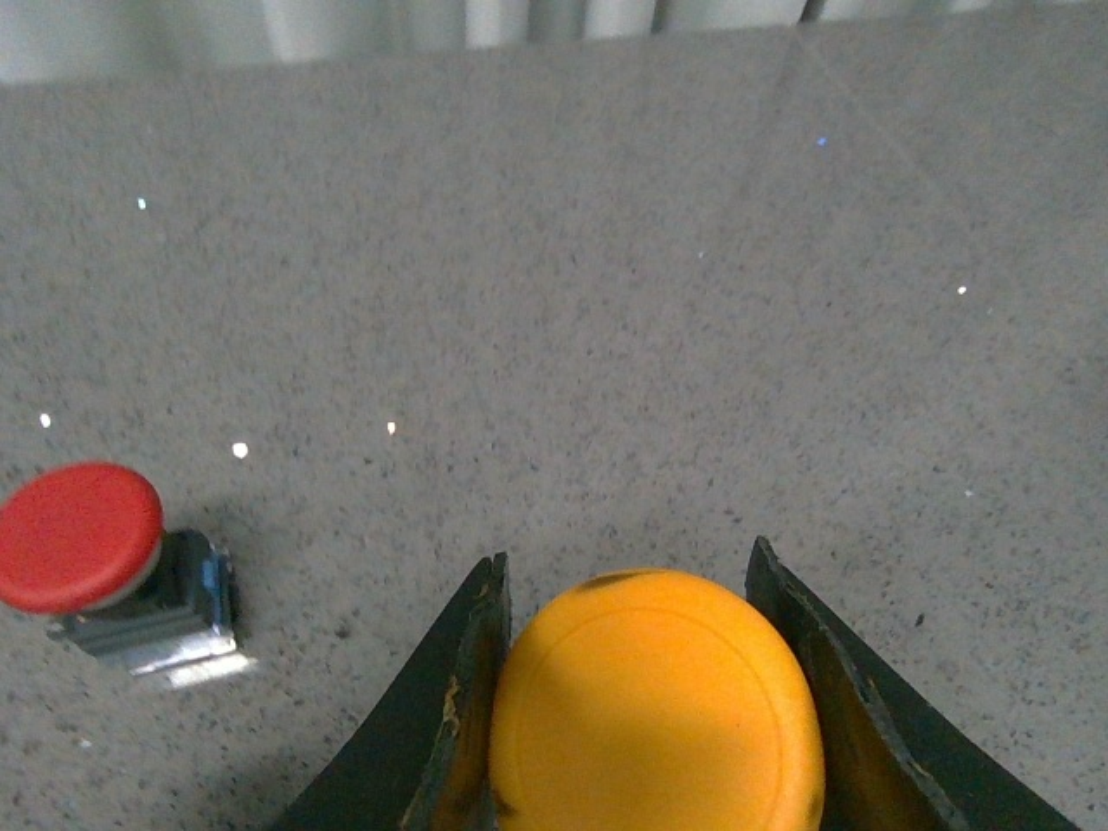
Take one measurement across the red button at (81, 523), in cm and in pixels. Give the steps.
True size ≈ 3.5 cm
Edge pixels: (81, 464), (81, 608)
Size in pixels = 608 - 464 = 144 px
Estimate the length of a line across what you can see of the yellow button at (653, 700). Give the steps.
True size ≈ 3.5 cm
Edge pixels: (496, 700), (811, 700)
Size in pixels = 811 - 496 = 315 px
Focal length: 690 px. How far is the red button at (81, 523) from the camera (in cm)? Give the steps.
Distance = focal length · true size / size in pixels = 690 · 3.5 / 144 = 16.8 cm
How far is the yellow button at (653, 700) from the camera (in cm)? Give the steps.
Distance = focal length · true size / size in pixels = 690 · 3.5 / 315 = 7.7 cm
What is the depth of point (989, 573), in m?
0.256
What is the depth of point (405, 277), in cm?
31.4
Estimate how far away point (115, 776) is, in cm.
19.4
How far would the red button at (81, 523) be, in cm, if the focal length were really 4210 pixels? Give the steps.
Distance = focal length · true size / size in pixels = 4210 · 3.5 / 144 = 102.3 cm
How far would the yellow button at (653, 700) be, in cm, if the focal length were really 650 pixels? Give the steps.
Distance = focal length · true size / size in pixels = 650 · 3.5 / 315 = 7.2 cm
